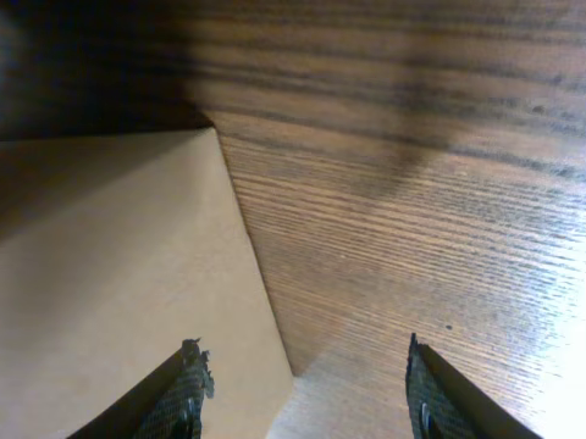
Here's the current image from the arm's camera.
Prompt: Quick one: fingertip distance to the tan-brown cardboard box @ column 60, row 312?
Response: 61 mm

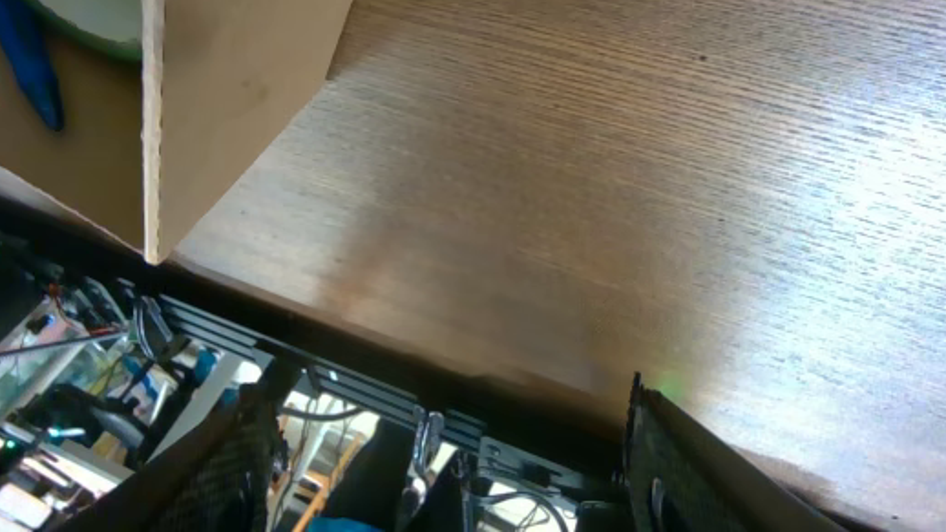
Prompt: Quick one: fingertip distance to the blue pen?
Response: 197 mm

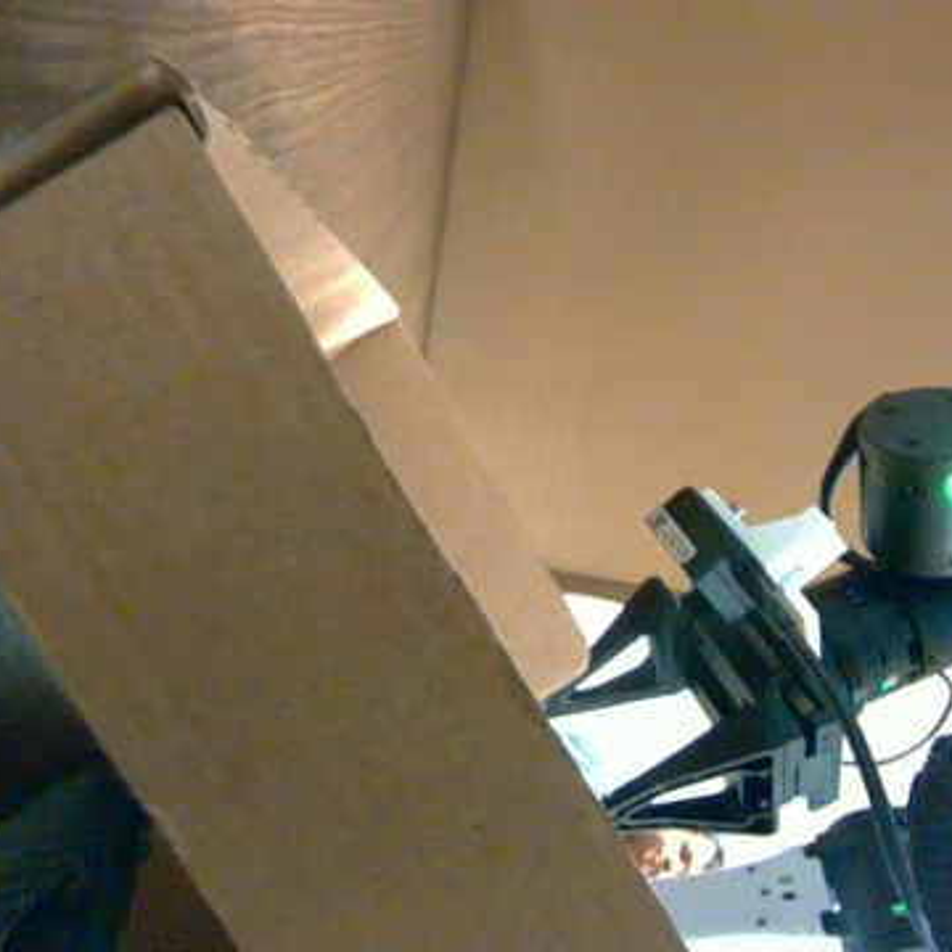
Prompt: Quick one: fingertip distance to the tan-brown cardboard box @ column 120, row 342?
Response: 61 mm

